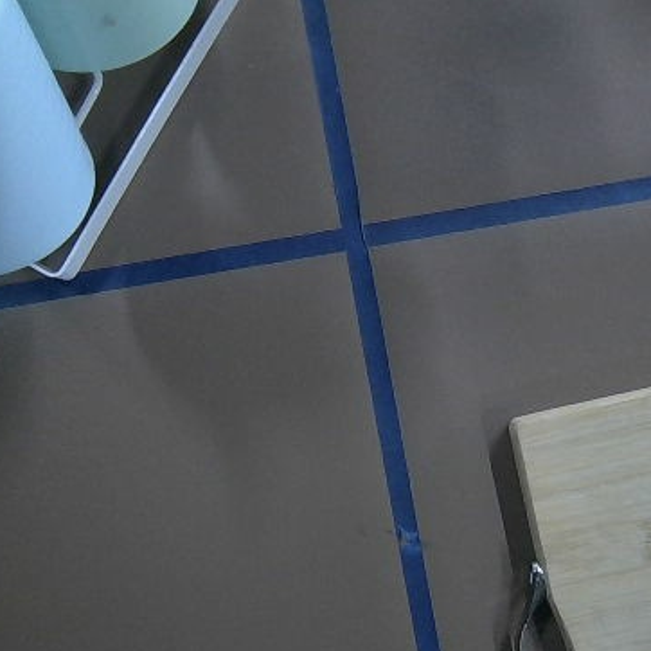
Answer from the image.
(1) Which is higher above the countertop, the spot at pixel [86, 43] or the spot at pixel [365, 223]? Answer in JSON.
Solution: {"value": "spot at pixel [86, 43]"}
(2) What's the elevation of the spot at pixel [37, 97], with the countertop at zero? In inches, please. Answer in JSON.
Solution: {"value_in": 4.7}
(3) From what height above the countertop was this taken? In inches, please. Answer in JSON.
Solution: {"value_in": 14.5}
